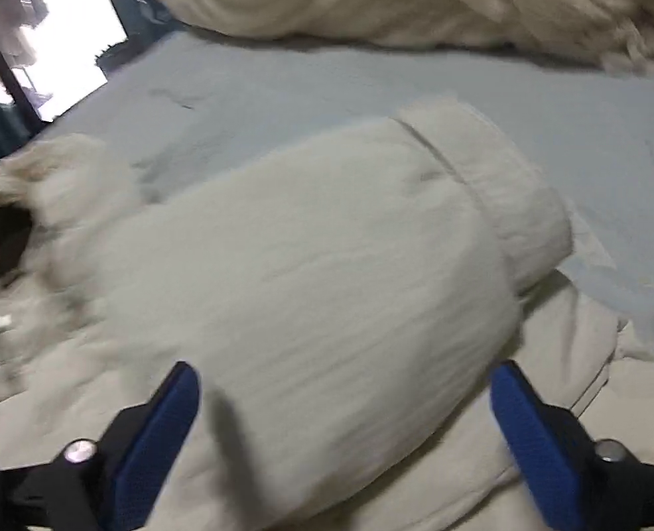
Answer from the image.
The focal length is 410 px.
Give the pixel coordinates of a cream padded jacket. (325, 491)
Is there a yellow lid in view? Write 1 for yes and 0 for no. 0
